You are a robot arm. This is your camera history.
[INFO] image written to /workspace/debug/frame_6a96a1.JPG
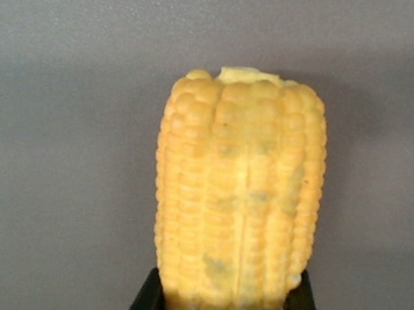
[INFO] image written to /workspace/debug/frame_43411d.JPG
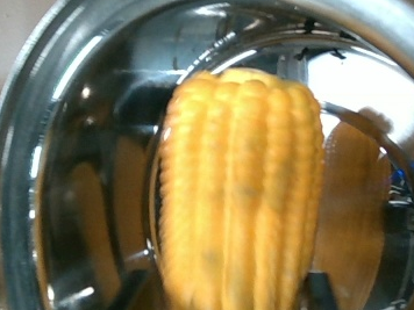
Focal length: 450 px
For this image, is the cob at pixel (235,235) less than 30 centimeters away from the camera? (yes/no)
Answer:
yes
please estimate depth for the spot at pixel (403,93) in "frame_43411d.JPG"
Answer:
approx. 19.7 centimeters
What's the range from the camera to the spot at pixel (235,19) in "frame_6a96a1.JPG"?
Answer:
approx. 15.4 centimeters
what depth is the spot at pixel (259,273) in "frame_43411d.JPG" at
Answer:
approx. 14.3 centimeters
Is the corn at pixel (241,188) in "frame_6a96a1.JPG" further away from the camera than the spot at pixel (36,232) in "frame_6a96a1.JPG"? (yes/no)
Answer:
no
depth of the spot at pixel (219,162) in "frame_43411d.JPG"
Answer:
approx. 14.5 centimeters
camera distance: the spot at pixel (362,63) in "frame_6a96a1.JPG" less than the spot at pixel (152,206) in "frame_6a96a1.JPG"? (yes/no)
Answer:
yes
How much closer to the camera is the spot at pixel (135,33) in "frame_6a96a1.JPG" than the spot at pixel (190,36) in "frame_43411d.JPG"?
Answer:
2.5 centimeters
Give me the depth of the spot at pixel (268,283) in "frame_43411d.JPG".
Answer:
approx. 14.3 centimeters
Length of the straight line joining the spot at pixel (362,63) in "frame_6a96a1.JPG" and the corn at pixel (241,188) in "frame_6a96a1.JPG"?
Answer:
approx. 6.7 centimeters
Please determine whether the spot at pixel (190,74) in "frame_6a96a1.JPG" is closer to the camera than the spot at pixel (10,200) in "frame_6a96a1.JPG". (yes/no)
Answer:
yes
